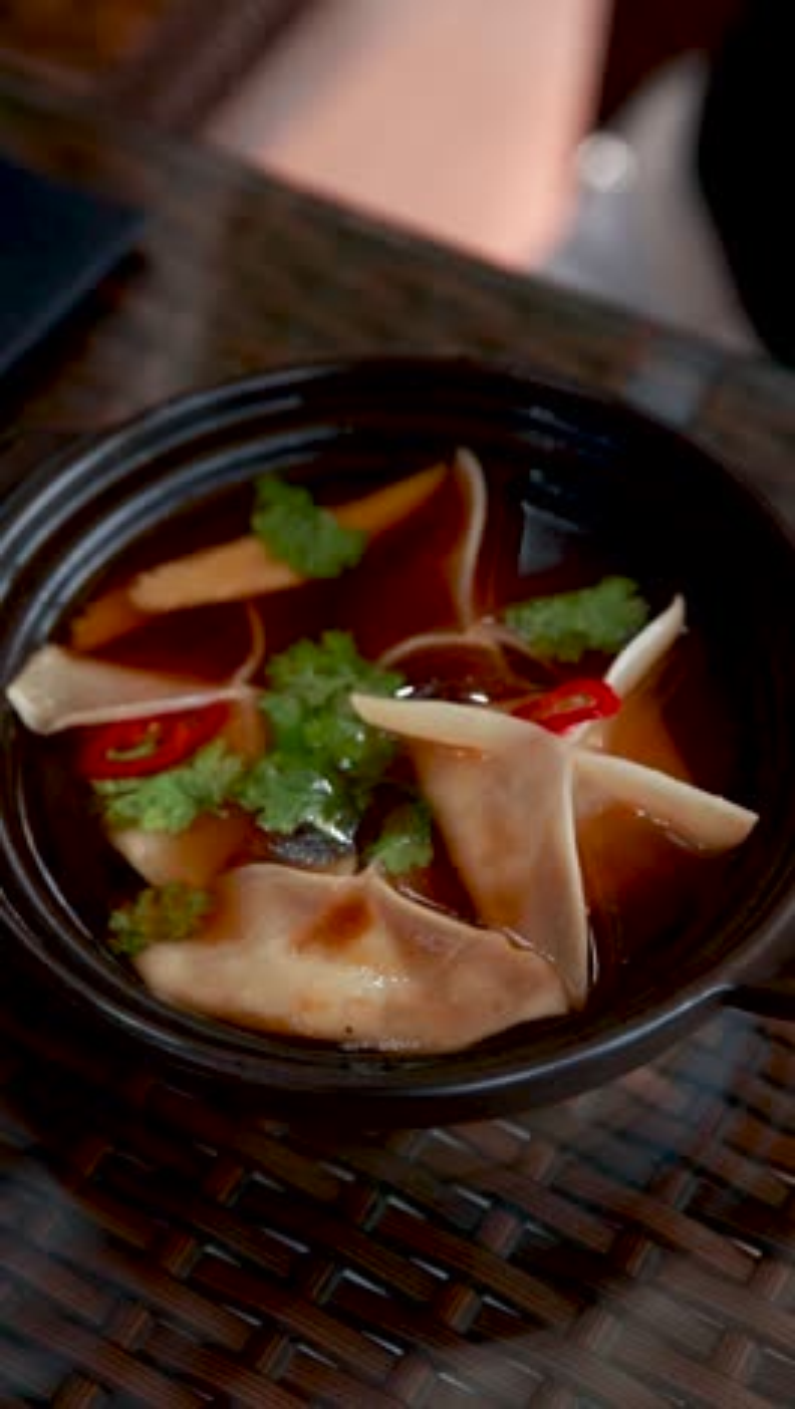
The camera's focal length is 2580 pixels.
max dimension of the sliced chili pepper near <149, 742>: 0.03 metres
